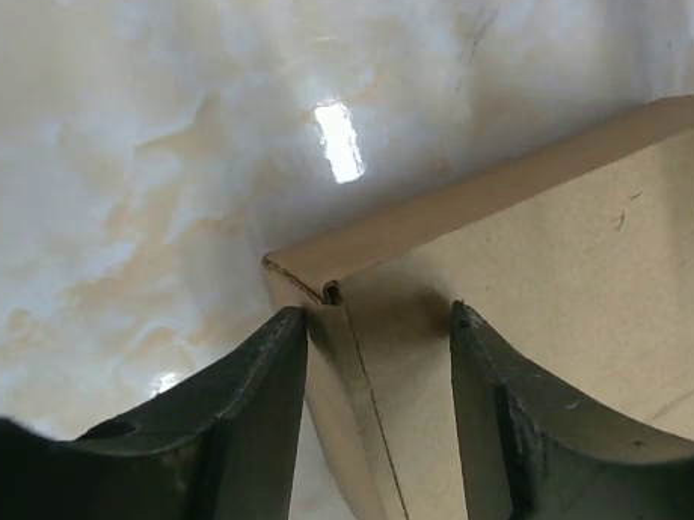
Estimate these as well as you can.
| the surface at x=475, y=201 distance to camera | 168 millimeters |
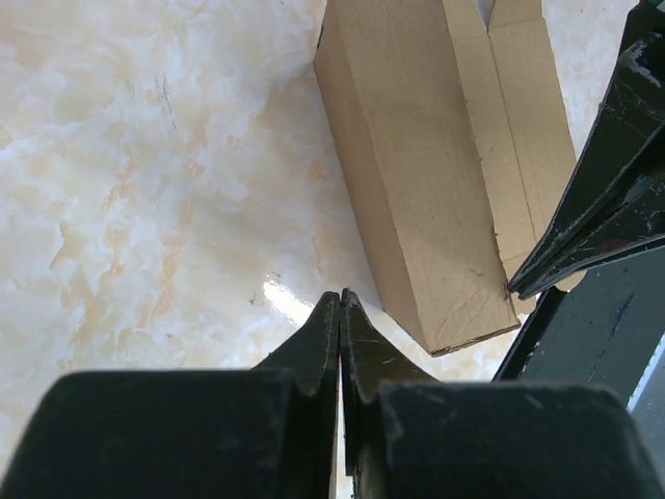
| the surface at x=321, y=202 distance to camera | 275 millimeters |
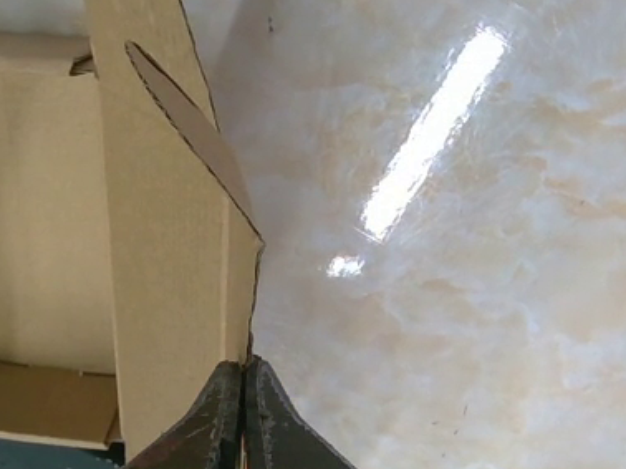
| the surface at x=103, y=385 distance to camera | 333 millimeters |
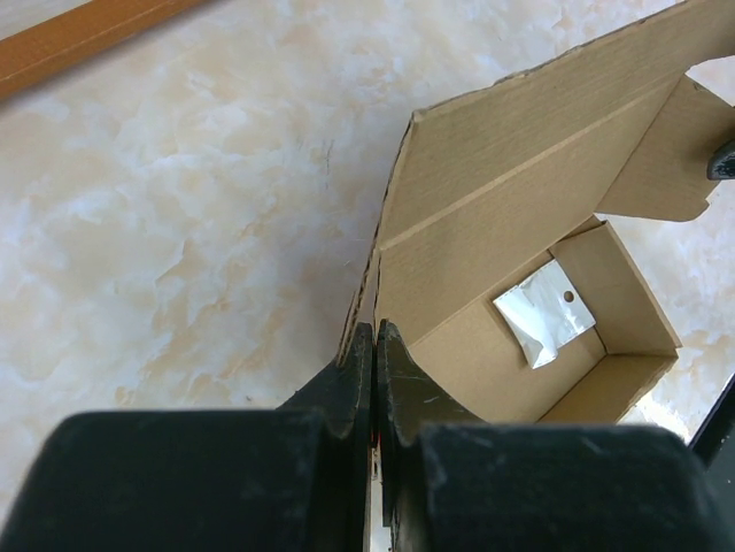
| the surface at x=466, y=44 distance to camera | 327 millimeters |
